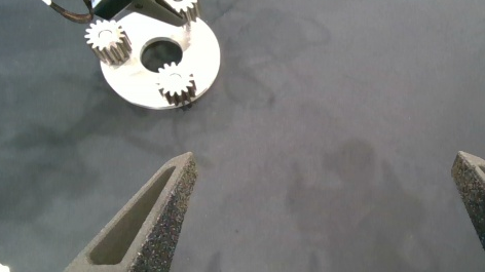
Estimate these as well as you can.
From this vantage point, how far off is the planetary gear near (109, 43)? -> roughly 370 mm
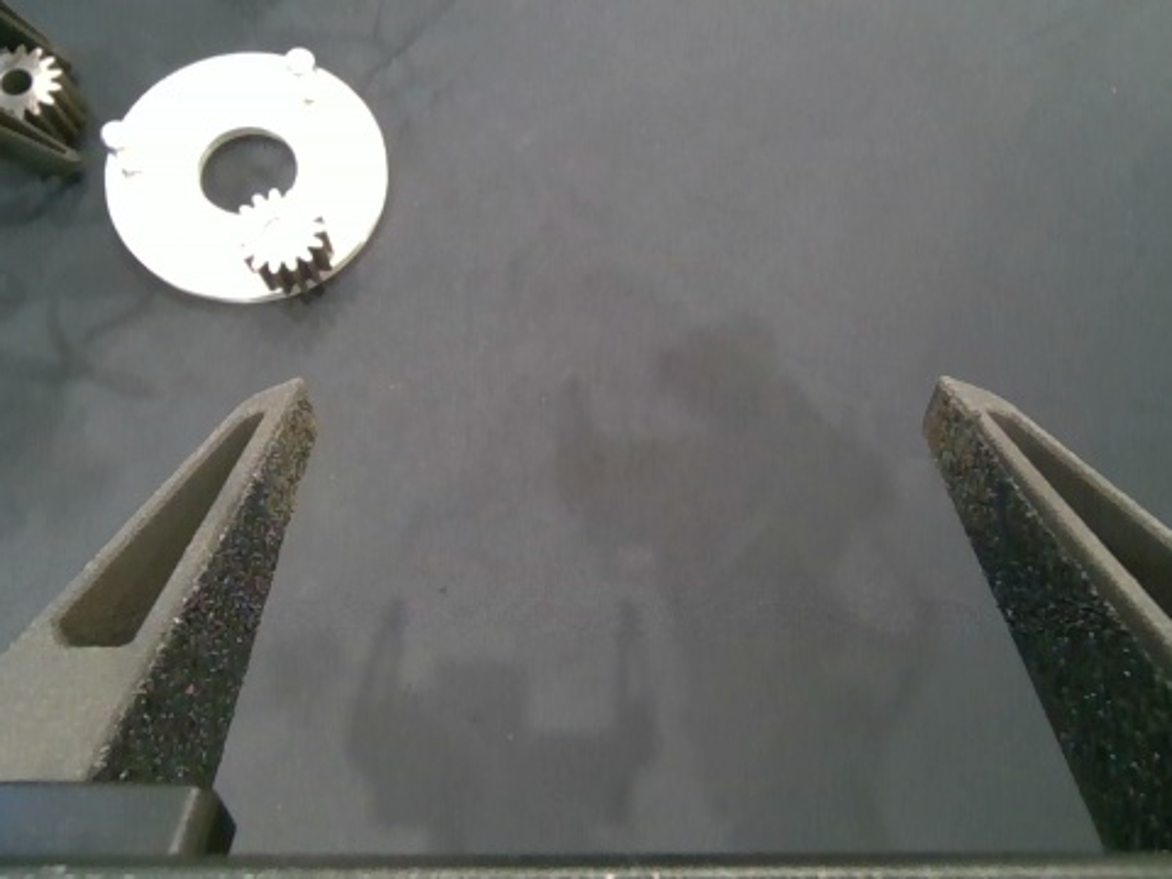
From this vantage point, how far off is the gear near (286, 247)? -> roughly 359 mm
